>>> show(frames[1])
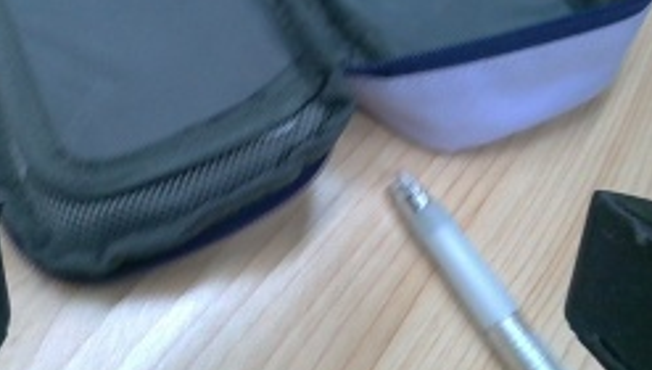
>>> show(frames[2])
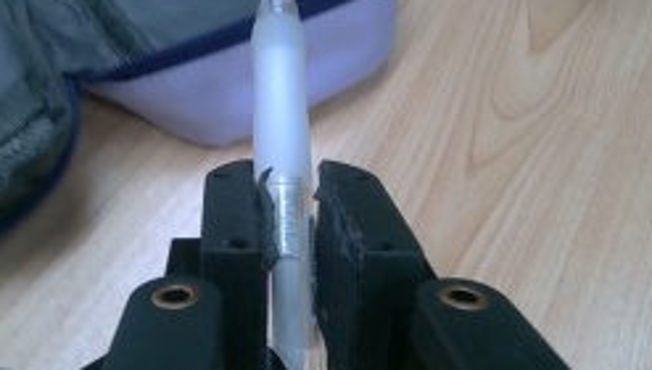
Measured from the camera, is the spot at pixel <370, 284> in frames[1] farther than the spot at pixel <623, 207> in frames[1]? yep
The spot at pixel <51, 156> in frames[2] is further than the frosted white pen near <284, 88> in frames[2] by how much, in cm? Around 2.9 centimeters deeper.
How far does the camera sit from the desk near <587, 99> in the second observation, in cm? It's 23.9 centimeters away.
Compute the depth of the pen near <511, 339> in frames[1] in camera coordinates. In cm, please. Around 16.2 centimeters.
